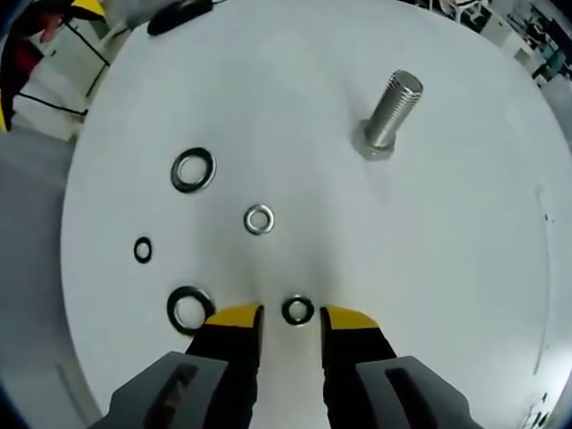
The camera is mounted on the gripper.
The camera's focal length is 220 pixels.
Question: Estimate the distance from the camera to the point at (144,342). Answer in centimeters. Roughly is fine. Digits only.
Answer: 11

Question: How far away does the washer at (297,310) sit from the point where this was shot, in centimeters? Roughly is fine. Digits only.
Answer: 12

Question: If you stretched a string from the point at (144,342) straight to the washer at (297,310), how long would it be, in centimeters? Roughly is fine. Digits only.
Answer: 12

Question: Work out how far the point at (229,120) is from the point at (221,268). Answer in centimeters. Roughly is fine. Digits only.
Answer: 11

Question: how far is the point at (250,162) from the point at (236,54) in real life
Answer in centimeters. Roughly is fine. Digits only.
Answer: 13

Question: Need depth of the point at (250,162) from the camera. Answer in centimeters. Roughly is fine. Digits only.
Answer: 14

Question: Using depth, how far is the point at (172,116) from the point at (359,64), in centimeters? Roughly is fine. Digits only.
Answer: 18

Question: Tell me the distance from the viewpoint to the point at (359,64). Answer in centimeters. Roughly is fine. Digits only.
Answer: 17

